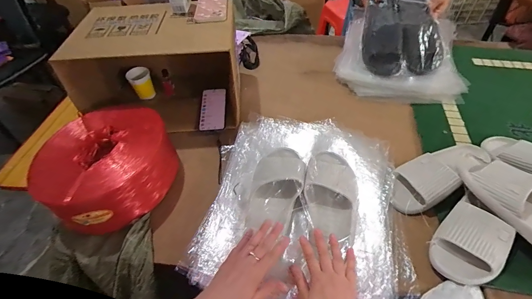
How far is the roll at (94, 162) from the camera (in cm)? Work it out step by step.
Endpoints: (28, 171), (177, 170)
True size ≈ 33.5 cm
Apparent size = √((177 - 28)² + (171 - 170)²) = 149 px
Focal length ≈ 280 px
Distance from the camera = focal length · true size / apparent size = 280 · 33.5 / 149 = 63.0 cm
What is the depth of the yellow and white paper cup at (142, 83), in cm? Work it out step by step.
Endpoints: (133, 67), (153, 98)
True size ≈ 10.9 cm
Apparent size = √((153 - 133)² + (98 - 67)²) = 37 px
Distance from the camera = focal length · true size / apparent size = 280 · 10.9 / 37 = 82.5 cm
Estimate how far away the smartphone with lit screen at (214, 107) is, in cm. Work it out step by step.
Endpoints: (213, 89), (211, 130)
True size ≈ 12.0 cm
Apparent size = √((213 - 211)² + (130 - 89)²) = 41 px
Distance from the camera = focal length · true size / apparent size = 280 · 12.0 / 41 = 82.0 cm
